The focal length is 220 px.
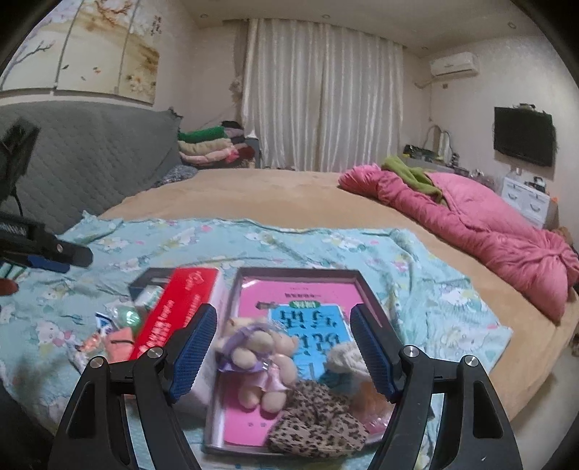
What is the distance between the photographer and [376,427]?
6.15 inches

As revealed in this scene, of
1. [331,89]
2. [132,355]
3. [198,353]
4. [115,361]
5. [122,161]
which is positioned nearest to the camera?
[198,353]

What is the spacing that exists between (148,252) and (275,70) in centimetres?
283.6

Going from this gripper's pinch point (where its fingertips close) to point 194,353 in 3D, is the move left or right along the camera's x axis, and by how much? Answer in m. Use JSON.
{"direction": "left", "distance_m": 0.041}

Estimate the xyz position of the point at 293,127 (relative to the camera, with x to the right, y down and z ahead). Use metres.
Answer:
(0.101, -1.541, 2.565)

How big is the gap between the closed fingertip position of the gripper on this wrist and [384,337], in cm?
6.1

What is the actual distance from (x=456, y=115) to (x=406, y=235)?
111.14 inches

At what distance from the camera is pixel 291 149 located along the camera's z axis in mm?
2706

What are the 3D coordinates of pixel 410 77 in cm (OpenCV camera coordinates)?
(187.0, -254.3, 221.9)

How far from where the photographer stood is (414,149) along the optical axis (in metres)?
2.684

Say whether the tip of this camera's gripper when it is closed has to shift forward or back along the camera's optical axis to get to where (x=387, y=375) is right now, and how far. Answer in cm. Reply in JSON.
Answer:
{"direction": "back", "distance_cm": 6.2}

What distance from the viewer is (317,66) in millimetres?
2181

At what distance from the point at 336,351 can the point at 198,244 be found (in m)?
0.457

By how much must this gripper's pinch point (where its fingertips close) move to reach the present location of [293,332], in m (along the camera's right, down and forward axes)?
(0.010, 0.083, 0.170)

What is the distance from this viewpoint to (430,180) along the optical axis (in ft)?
3.159

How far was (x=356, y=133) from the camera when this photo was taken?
8.727ft

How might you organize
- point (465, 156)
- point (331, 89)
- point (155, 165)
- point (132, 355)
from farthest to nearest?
point (331, 89)
point (465, 156)
point (155, 165)
point (132, 355)

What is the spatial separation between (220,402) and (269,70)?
3.128 m

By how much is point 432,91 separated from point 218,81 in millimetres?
3106

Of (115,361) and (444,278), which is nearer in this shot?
(115,361)

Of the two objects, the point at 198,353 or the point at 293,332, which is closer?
the point at 198,353

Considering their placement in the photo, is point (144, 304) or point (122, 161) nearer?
point (144, 304)

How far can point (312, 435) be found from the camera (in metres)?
0.141

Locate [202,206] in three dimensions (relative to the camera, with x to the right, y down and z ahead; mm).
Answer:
(-320, -157, 809)

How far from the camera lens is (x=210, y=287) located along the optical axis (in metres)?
0.258

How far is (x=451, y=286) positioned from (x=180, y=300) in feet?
1.658

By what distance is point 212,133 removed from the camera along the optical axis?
1753 mm
